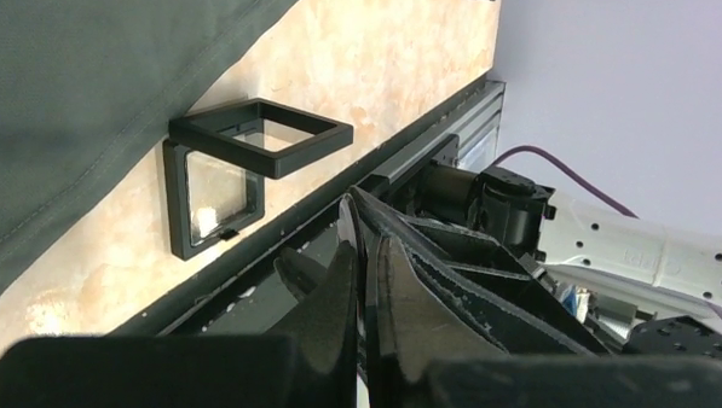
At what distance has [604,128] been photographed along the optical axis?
0.770 meters

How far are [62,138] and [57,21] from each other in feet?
0.155

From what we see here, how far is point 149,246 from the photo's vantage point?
0.281 metres

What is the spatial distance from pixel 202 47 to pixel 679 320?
312mm

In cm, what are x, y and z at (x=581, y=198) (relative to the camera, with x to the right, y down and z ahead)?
(35.6, -0.9, 83.7)

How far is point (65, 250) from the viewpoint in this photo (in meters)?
0.238

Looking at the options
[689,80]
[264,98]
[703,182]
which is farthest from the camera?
[703,182]

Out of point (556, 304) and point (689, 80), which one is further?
point (689, 80)

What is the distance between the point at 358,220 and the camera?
0.162 meters

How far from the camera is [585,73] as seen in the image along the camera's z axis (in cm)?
74.7

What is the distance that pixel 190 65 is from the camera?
0.872 ft

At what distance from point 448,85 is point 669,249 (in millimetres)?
293

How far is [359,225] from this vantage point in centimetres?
16.1

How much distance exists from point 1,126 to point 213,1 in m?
0.119

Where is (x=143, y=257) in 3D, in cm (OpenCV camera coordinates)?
(-11.5, 2.8, 28.0)

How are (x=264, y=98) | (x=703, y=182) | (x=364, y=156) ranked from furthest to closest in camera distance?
(x=703, y=182) > (x=364, y=156) > (x=264, y=98)

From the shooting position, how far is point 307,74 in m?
0.361

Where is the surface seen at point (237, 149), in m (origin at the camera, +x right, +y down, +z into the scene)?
(-0.057, -0.026, 0.244)

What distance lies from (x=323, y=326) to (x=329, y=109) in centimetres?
33.0

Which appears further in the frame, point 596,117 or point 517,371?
point 596,117

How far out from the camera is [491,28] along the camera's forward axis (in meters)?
0.696

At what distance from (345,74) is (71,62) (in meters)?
0.223
